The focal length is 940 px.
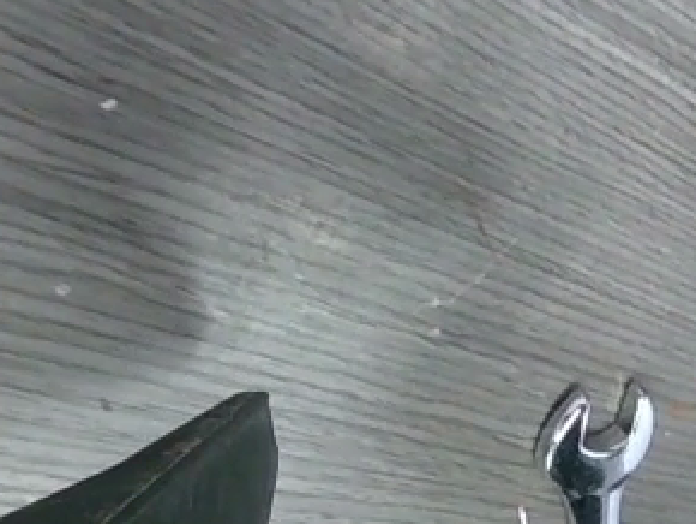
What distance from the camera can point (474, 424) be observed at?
19.5 cm

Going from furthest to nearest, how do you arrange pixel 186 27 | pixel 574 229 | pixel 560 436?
pixel 560 436 > pixel 574 229 > pixel 186 27

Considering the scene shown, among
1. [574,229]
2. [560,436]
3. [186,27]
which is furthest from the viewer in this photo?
[560,436]

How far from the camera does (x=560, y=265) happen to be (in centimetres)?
18.3

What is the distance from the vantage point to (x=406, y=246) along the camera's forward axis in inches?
6.66

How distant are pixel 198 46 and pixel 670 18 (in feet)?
0.27

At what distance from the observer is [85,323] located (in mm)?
156

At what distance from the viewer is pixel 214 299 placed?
0.16 m

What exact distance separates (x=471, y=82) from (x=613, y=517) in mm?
124

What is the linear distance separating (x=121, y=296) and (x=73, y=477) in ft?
0.12

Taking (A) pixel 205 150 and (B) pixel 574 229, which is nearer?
(A) pixel 205 150

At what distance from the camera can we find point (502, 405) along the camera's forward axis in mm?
195

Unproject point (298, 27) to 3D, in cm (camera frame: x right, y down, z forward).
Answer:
(-0.7, -3.5, 14.5)

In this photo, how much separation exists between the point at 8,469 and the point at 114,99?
0.213 ft

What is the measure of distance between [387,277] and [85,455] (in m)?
0.06

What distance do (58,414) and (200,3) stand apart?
7.0 cm

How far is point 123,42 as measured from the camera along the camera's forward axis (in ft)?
0.45

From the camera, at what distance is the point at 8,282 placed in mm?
149

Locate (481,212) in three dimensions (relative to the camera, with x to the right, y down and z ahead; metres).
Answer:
(0.025, -0.009, 0.171)

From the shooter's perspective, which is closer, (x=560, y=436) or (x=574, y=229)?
(x=574, y=229)

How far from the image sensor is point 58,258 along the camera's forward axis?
0.15 m

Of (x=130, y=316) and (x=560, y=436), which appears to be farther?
(x=560, y=436)

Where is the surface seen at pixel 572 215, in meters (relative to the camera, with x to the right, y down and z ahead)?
(0.043, -0.009, 0.178)
